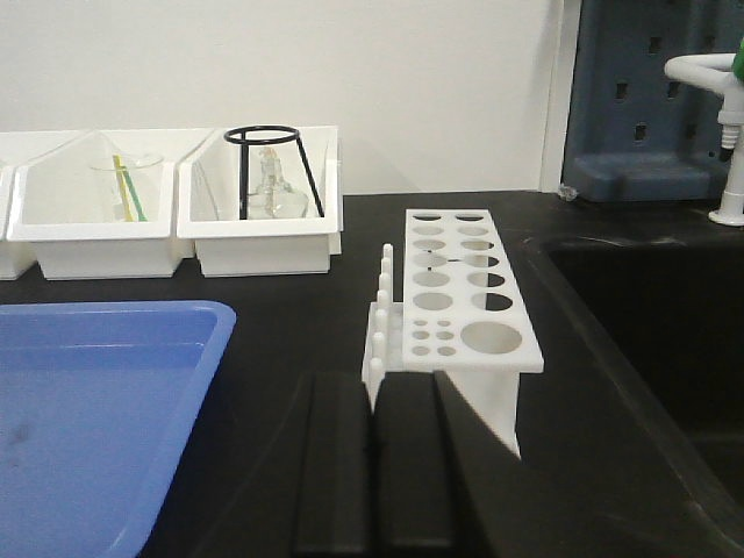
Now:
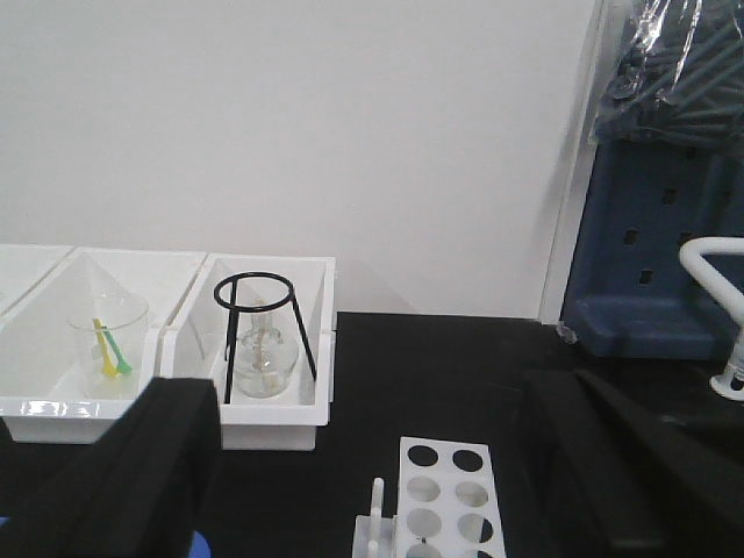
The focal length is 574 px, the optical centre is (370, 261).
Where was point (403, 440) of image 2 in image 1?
[409, 211]
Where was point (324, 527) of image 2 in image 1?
[341, 314]
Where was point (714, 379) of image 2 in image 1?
[712, 213]
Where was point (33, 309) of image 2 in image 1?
[56, 163]
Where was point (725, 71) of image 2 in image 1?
out of view
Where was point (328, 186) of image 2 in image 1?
[327, 62]
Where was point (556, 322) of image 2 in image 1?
[556, 189]
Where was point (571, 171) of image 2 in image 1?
[559, 28]
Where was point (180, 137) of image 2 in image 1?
[184, 20]
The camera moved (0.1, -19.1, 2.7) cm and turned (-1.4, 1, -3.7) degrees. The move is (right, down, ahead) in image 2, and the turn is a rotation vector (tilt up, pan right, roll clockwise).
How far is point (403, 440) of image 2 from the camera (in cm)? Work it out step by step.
Same point in image 1: (409, 211)
Lens distortion: small
Corrected for the turn = (409, 211) rotated by (1.4, -1, 3.7) degrees = (403, 199)
Shift in y = 199 - 440 = -241 px
Pixels from centre = 199 - 261 = -62 px
Depth = (focal length * move down - pixels from centre * move ahead) / shift = (574 * (-19.1) - (-62) * 2.7) / (-241) = (-10963.4 - (-167.4)) / (-241) = -10796 / (-241) = 44.8 cm
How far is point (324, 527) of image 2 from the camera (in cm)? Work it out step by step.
Same point in image 1: (341, 314)
Lens distortion: small
Corrected for the turn = (341, 314) rotated by (1.4, -1, 3.7) degrees = (328, 298)
Shift in y = 298 - 527 = -229 px
Pixels from centre = 298 - 261 = 37 px
Depth = (focal length * move down - pixels from centre * move ahead) / shift = (574 * (-19.1) - 37 * 2.7) / (-229) = (-10963.4 - 99.9) / (-229) = -11063.3 / (-229) = 48.3 cm
